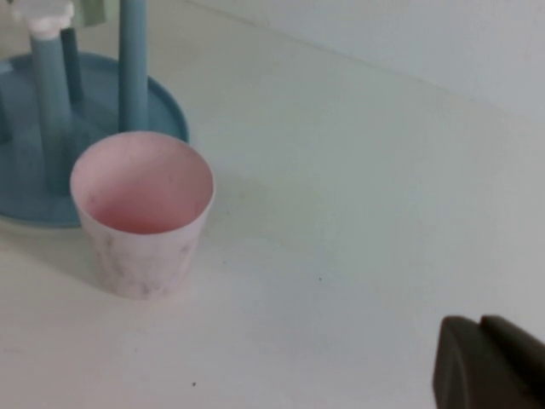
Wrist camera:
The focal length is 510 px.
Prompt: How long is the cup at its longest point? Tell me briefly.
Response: 10.4 cm or so.

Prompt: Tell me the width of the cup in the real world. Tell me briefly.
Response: About 7.3 cm.

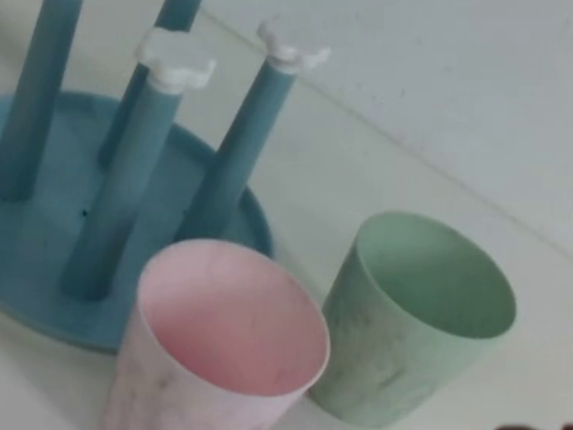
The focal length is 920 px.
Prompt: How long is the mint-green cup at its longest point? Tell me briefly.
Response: 10.4 cm or so.

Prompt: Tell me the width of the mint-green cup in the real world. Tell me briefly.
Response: About 6.8 cm.

